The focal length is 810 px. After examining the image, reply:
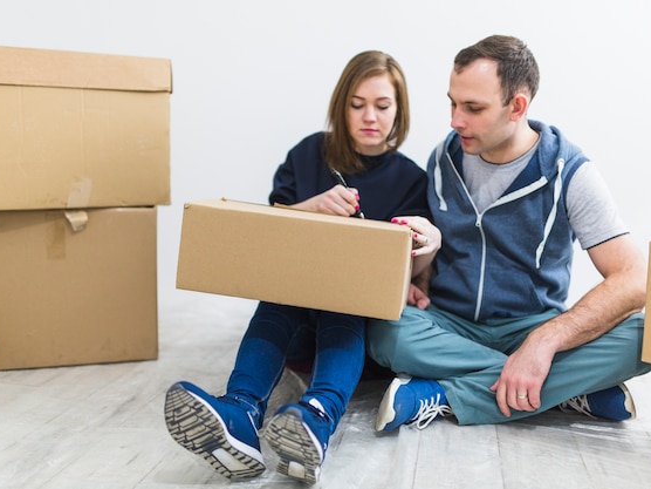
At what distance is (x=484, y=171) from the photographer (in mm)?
1548

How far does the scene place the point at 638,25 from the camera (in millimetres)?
2054

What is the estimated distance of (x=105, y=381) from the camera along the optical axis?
1.62 metres

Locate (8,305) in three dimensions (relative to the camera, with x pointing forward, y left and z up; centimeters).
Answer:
(163, 64, -12)

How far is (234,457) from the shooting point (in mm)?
1120

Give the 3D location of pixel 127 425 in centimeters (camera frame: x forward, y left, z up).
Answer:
(138, 34, -31)

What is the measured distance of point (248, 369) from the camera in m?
1.29

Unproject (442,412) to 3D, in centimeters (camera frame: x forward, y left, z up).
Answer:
(143, -21, -30)

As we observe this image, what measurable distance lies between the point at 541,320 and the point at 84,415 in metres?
0.84

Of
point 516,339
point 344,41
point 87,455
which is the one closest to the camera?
point 87,455

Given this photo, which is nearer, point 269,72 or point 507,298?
point 507,298

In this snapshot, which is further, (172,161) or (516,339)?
(172,161)

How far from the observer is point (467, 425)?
142cm

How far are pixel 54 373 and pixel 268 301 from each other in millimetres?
577

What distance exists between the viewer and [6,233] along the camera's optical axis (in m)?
1.61

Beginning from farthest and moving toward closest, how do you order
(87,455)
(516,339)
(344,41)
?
(344,41) > (516,339) > (87,455)

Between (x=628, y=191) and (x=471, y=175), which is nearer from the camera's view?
(x=471, y=175)

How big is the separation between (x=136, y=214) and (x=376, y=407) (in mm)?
633

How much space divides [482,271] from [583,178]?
9.7 inches

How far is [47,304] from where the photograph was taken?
5.44 ft

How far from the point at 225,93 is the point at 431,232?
0.95 meters

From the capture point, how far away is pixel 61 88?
61.6 inches

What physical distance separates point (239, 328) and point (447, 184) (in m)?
0.77
